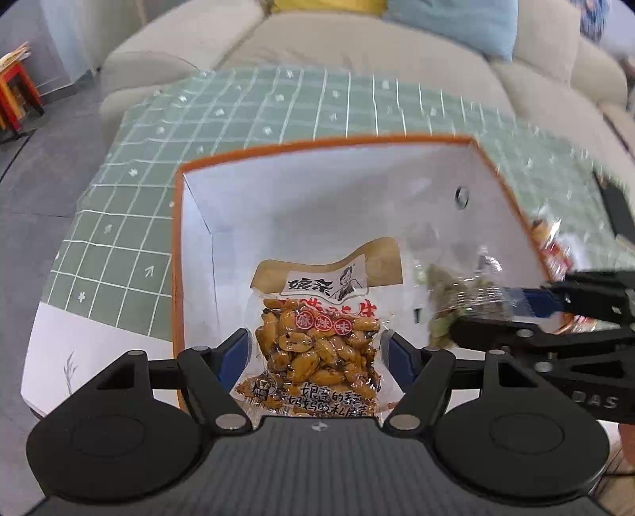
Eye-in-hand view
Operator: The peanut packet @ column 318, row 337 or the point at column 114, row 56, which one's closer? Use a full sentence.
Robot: Comparing the point at column 114, row 56 and the peanut packet @ column 318, row 337, the smaller distance from the camera belongs to the peanut packet @ column 318, row 337.
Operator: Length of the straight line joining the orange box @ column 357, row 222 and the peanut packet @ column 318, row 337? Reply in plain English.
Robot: Straight-line distance, the orange box @ column 357, row 222 to the peanut packet @ column 318, row 337: 22.5 cm.
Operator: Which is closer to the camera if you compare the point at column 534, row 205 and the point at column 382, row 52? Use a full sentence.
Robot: Out of the point at column 534, row 205 and the point at column 382, row 52, closest to the camera is the point at column 534, row 205.
